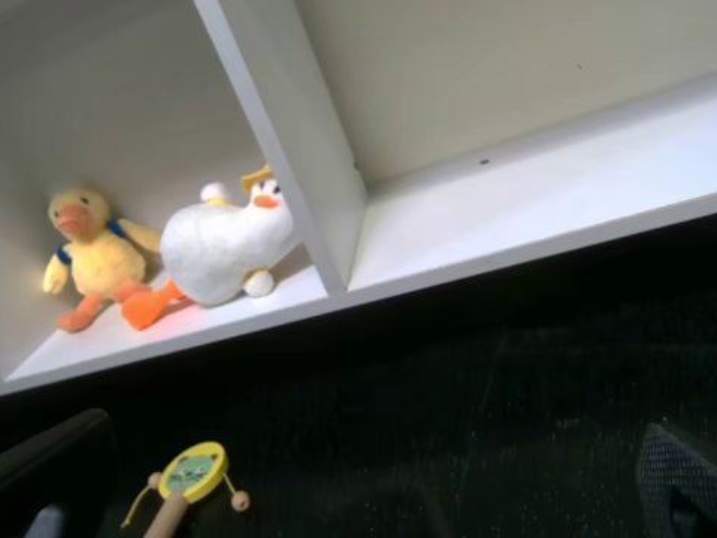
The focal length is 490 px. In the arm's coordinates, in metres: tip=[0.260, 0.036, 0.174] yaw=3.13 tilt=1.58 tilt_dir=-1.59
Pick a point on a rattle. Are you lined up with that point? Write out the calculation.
Rattle: at (191, 477)
Going straight down, the gripper lands: below the picture
Error right in the picture ≈ -0.184 m
Error up in the picture ≈ 0.159 m
Picture right, in the arm's axes = (cos(yaw), sin(yaw)) = (cos(3.13), sin(3.13)) = (-1.000, 0.012)
Picture up, in the arm's axes = (-sin(yaw), cos(yaw)) = (-0.012, -1.000)
Move = error right × picture right + error up × picture up = -0.184 × (-1.000, 0.012) + 0.159 × (-0.012, -1.000) = (0.182, -0.161) m
Goal = tip + move = (0.260, 0.036) + (0.182, -0.161) = (0.442, -0.125) m
Length of the move = √(0.182² + (-0.161)²) = 0.243 m
Lined up (within 0.02 m)? 0.243 ≥ 0.02, so no
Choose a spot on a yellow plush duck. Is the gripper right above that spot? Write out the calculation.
Yellow plush duck: at (108, 263)
Going straight down, the gripper lands: below the picture
Error right in the picture ≈ -0.258 m
Error up in the picture ≈ 0.322 m
Picture right, in the arm's axes = (cos(yaw), sin(yaw)) = (cos(3.13), sin(3.13)) = (-1.000, 0.012)
Picture up, in the arm's axes = (-sin(yaw), cos(yaw)) = (-0.012, -1.000)
Move = error right × picture right + error up × picture up = -0.258 × (-1.000, 0.012) + 0.322 × (-0.012, -1.000) = (0.254, -0.325) m
Goal = tip + move = (0.260, 0.036) + (0.254, -0.325) = (0.514, -0.289) m
Length of the move = √(0.254² + (-0.325)²) = 0.412 m
Lined up (within 0.02 m)? 0.412 ≥ 0.02, so no
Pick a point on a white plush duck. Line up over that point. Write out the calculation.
White plush duck: at (224, 241)
Going straight down, the gripper lands: below the picture
Error right in the picture ≈ -0.110 m
Error up in the picture ≈ 0.238 m
Picture right, in the arm's axes = (cos(yaw), sin(yaw)) = (cos(3.13), sin(3.13)) = (-1.000, 0.012)
Picture up, in the arm's axes = (-sin(yaw), cos(yaw)) = (-0.012, -1.000)
Move = error right × picture right + error up × picture up = -0.110 × (-1.000, 0.012) + 0.238 × (-0.012, -1.000) = (0.107, -0.239) m
Goal = tip + move = (0.260, 0.036) + (0.107, -0.239) = (0.367, -0.203) m
Length of the move = √(0.107² + (-0.239)²) = 0.262 m
Lined up already (within 0.02 m)? 0.262 ≥ 0.02, so no
